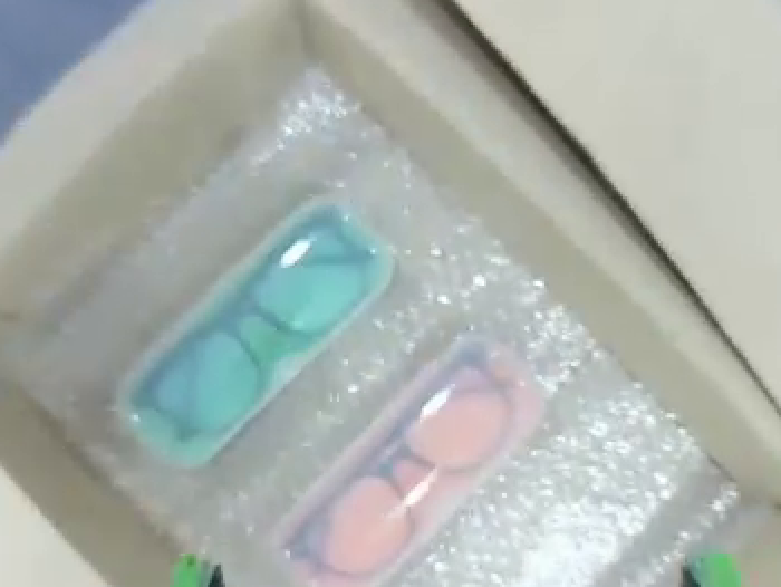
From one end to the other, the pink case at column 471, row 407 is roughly 0.17 m.
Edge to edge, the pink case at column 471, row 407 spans 0.06 m.
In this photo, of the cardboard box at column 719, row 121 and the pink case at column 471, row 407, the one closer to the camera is the cardboard box.
